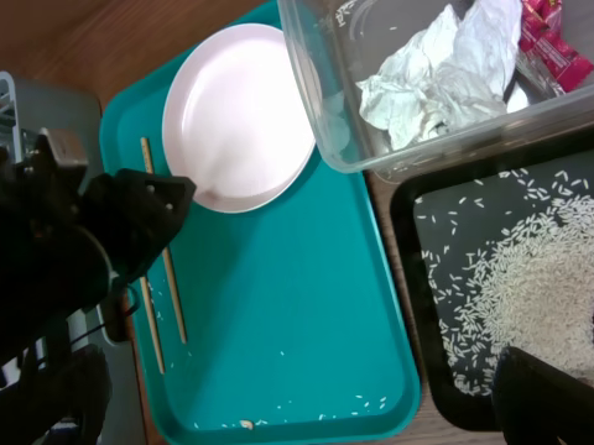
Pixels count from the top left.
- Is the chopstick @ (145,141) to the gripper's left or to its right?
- It's left for the chopstick @ (145,141).
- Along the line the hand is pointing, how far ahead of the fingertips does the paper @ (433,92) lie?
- 234 mm in the pointing direction.
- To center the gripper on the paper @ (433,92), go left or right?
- right
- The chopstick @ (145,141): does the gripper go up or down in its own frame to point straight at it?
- You'd move down.
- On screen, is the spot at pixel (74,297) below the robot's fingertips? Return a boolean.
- False.
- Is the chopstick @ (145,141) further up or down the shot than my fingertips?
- The chopstick @ (145,141) is further up in the shot.
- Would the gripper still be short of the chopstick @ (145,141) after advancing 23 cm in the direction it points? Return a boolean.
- True
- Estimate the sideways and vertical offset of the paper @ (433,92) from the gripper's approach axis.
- It's 96 mm right and 35 mm up in the gripper's frame.
